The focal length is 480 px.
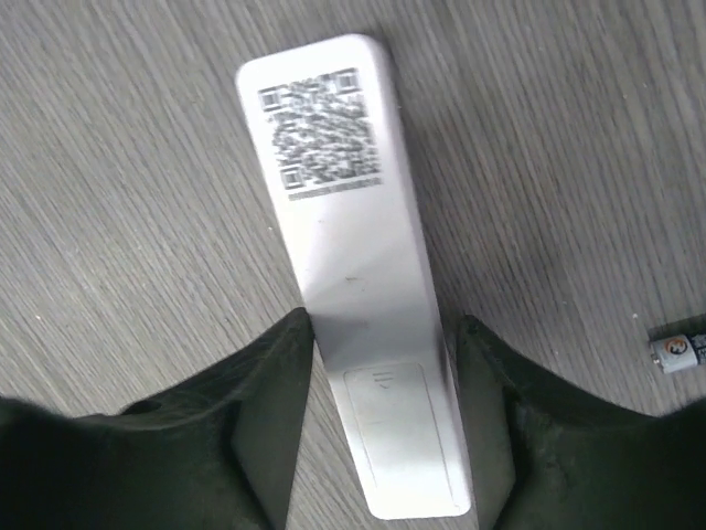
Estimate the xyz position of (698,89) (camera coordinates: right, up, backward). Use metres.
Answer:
(0.087, 0.044, -0.111)

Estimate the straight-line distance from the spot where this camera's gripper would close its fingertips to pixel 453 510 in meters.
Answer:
0.068

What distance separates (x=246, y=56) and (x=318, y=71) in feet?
0.116

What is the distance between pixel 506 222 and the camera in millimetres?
136

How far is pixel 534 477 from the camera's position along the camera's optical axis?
63 millimetres

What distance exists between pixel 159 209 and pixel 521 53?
4.77 inches

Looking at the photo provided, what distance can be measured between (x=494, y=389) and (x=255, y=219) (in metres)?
0.097

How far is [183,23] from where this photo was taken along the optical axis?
138mm

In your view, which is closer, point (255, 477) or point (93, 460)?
point (93, 460)

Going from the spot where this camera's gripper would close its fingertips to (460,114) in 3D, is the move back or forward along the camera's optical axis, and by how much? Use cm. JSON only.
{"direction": "back", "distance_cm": 2.1}

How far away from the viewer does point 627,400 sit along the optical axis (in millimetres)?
148

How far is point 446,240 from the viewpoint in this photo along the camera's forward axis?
0.143 m

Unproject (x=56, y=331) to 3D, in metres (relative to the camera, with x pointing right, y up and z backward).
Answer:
(-0.116, -0.026, -0.196)

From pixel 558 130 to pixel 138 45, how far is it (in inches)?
4.82

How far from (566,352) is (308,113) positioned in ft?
0.349

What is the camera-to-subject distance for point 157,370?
0.192 m

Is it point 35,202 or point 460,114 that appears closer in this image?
point 460,114

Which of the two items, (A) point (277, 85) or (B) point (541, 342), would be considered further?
(B) point (541, 342)

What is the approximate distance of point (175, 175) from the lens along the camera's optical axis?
0.515 ft

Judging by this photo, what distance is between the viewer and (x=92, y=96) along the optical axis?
0.505 ft

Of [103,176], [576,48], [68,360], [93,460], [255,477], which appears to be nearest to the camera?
[93,460]

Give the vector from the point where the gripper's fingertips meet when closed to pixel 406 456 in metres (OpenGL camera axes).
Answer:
(0.007, -0.044, -0.002)

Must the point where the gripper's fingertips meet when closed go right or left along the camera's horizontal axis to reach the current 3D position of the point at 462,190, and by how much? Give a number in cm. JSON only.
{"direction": "right", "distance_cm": 2.2}

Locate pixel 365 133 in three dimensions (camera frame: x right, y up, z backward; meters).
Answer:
(0.003, 0.032, -0.116)

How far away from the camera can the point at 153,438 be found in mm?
50

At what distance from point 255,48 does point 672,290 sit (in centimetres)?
13.9

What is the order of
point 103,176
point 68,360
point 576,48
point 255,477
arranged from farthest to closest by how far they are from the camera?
point 68,360 → point 103,176 → point 576,48 → point 255,477
